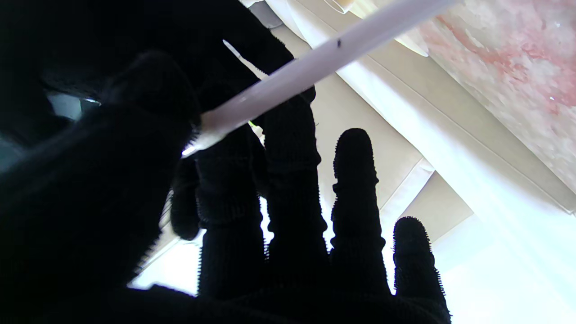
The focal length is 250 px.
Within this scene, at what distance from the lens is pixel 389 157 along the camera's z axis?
495 mm

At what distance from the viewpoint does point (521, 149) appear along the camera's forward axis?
39.9 cm

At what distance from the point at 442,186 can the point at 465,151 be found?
2.77 inches

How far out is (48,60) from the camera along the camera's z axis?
10.7cm

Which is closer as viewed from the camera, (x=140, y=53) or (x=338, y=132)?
(x=140, y=53)

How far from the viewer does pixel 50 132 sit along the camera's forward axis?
117mm

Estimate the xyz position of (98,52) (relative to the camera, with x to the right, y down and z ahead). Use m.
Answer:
(-0.091, -0.053, 0.115)

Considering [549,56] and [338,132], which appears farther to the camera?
[338,132]

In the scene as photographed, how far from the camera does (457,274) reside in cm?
41.1

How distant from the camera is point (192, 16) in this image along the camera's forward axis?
12.9 cm

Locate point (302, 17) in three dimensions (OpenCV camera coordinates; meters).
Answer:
(0.030, -0.394, 0.653)

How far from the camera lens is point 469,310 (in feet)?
1.308

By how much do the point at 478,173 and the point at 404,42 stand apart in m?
0.305

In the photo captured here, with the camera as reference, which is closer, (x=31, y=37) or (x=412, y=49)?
(x=31, y=37)

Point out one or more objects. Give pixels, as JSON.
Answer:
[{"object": "handle", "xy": [315, 63]}]

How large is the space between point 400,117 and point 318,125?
0.574 ft

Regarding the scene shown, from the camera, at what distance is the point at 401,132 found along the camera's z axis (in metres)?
0.492
